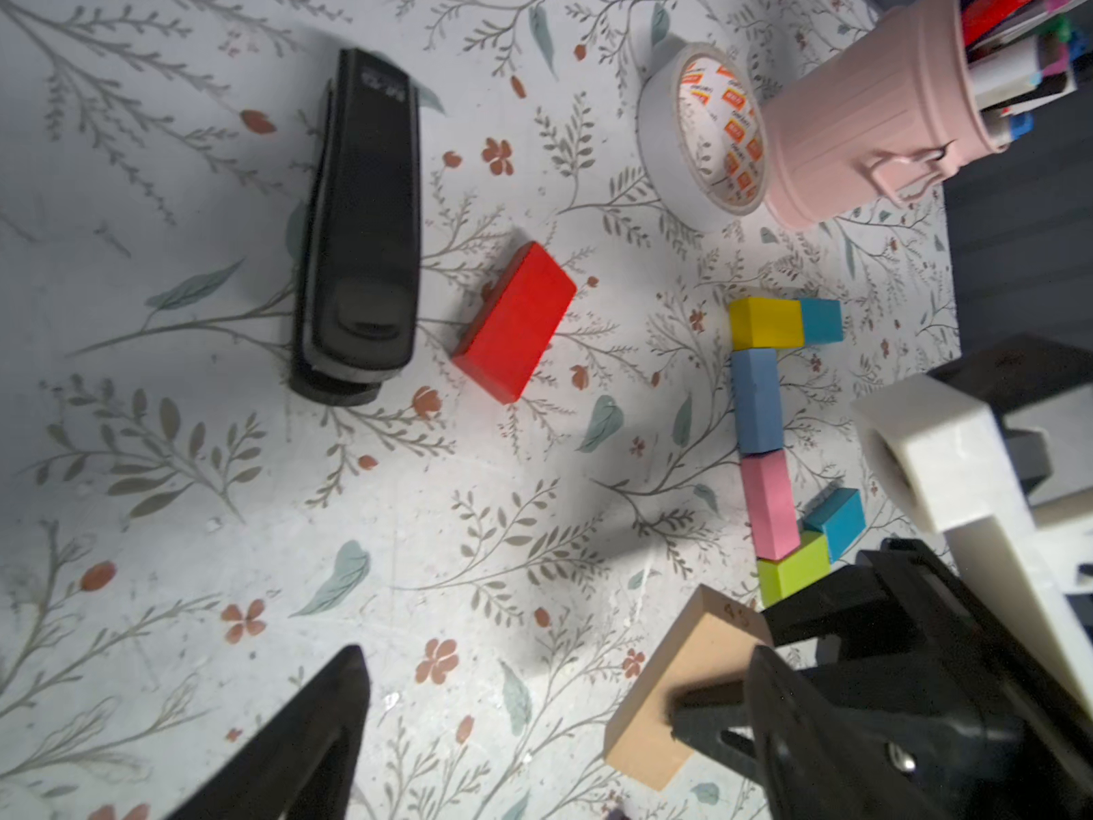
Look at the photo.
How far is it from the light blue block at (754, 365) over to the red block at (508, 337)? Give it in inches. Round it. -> 7 in
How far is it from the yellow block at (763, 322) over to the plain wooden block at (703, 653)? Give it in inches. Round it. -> 8 in
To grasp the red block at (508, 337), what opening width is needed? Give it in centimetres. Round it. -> 3 cm
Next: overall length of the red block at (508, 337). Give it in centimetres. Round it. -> 6 cm
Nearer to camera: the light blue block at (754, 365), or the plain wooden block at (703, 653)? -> the plain wooden block
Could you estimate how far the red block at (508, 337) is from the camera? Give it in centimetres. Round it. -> 18 cm
